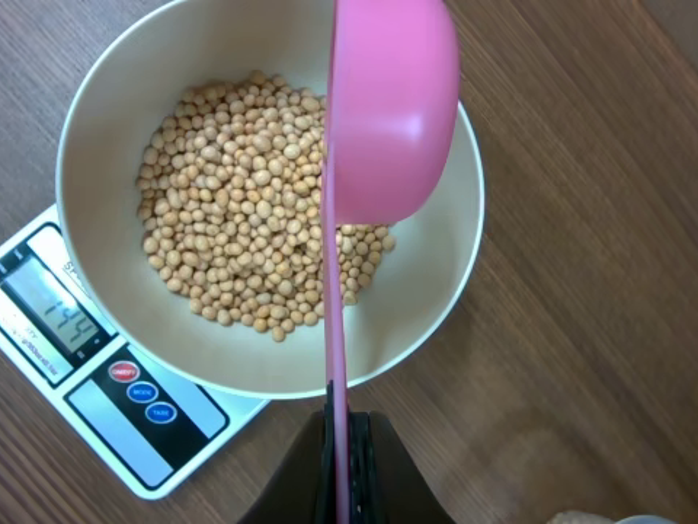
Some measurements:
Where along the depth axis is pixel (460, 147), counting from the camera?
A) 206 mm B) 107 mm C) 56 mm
A) 206 mm
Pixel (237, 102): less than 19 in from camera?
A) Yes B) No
A) Yes
